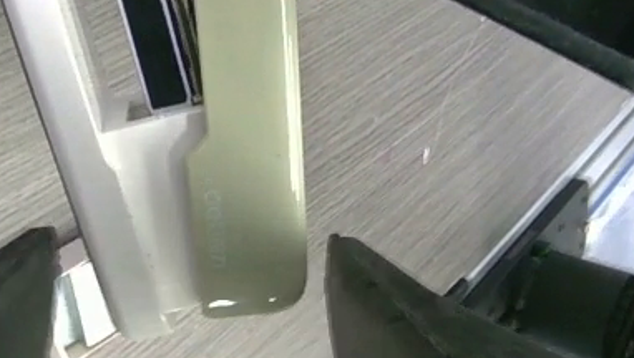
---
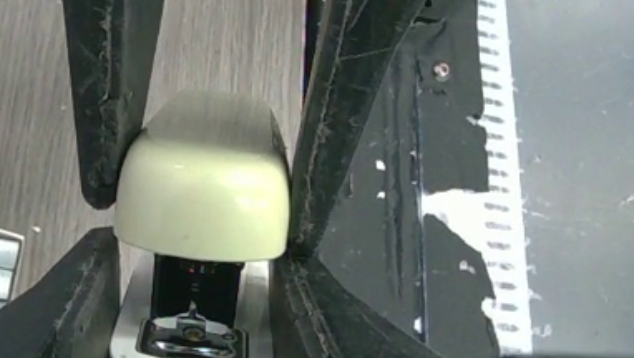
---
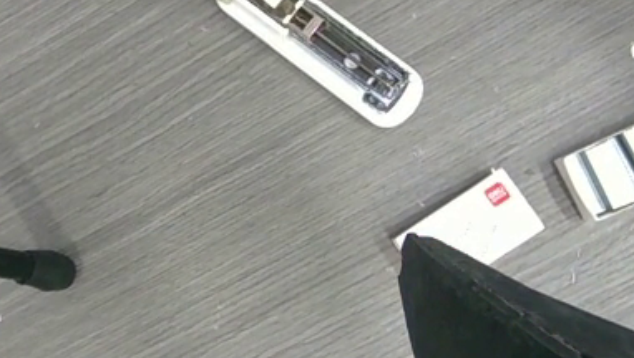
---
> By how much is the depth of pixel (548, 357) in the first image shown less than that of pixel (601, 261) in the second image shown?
35.9 cm.
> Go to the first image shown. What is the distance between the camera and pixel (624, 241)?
About 68.8 cm.
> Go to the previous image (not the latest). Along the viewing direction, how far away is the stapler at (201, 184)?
About 10.8 cm.
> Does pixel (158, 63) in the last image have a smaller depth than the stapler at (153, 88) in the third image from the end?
No.
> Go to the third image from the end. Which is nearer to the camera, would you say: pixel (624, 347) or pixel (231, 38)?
Pixel (231, 38).
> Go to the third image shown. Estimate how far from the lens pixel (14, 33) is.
About 33.1 cm.
